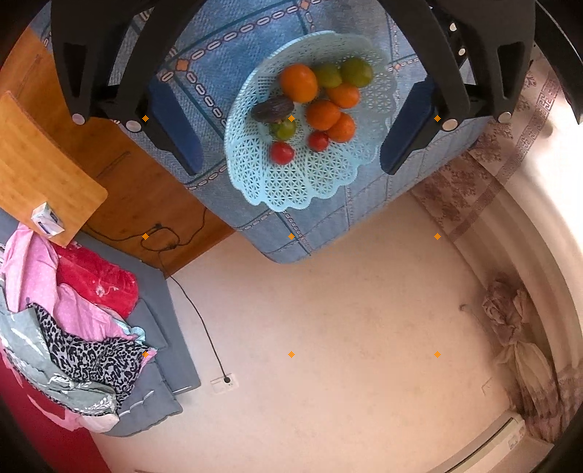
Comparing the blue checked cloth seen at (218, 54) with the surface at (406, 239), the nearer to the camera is the blue checked cloth seen at (218, 54).
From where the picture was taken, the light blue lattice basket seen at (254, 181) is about 9.6 inches away.
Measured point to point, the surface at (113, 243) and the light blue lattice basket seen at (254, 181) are 52.0 inches apart.
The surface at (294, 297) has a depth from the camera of 46.7 inches.
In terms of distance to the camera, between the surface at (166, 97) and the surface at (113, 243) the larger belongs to the surface at (113, 243).
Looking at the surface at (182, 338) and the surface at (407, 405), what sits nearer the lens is the surface at (407, 405).
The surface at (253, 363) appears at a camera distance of 42.7 inches.
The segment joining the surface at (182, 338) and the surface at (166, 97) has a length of 59.6 inches.
